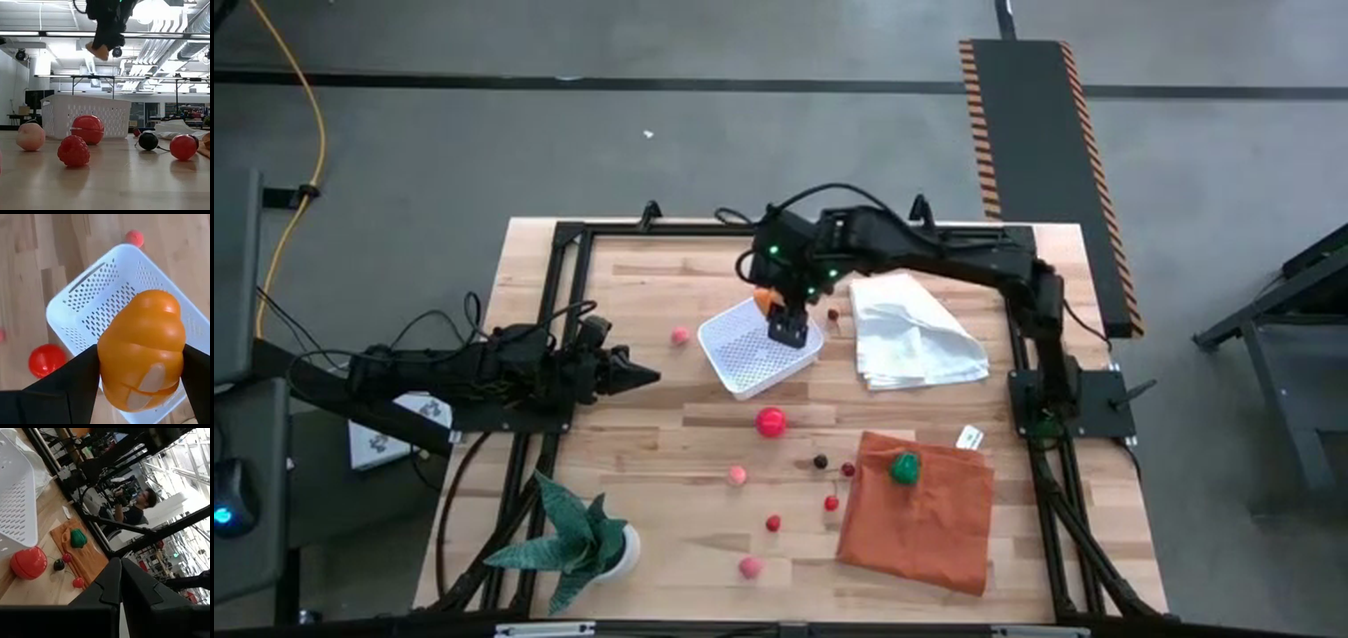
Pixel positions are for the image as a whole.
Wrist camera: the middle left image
<question>Operator question: is the white perforated tub seen at x=108, y=307 to the gripper's left in this view? Yes or no?</question>
<answer>yes</answer>
<question>How far ahead of the fingertips, along the gripper's axis, is the white perforated tub seen at x=108, y=307 (inches)?</question>
<answer>roughly 8.2 inches</answer>
<question>How far would the fingers have to move in a straight line to touch the orange toy vegetable seen at x=142, y=351 (inches)?</question>
<answer>roughly 1.1 inches</answer>
